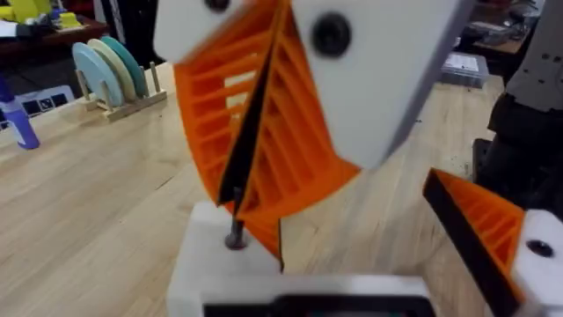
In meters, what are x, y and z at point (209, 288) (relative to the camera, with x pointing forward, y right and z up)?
(0.102, -0.022, -0.040)

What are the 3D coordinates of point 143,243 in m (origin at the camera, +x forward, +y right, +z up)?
(0.354, -0.149, -0.090)

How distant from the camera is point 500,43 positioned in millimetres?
1171

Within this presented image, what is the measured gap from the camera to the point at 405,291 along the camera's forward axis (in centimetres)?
8.4

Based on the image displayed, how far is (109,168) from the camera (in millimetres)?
456

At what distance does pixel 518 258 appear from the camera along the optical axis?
132 millimetres

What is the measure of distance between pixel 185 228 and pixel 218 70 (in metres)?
0.283

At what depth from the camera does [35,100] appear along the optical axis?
1335 millimetres

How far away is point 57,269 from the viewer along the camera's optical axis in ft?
1.064

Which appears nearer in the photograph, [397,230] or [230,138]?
[230,138]

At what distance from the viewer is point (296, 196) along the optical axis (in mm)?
121

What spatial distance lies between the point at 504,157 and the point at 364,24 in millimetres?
418

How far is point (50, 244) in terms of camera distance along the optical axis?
0.348 metres

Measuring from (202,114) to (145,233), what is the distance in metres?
0.276

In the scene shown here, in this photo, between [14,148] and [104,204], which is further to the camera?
[14,148]

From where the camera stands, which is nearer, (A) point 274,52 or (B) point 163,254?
(A) point 274,52

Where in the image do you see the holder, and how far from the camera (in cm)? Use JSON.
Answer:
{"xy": [211, 264], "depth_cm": 11.9}

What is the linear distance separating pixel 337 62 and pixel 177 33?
0.220 feet
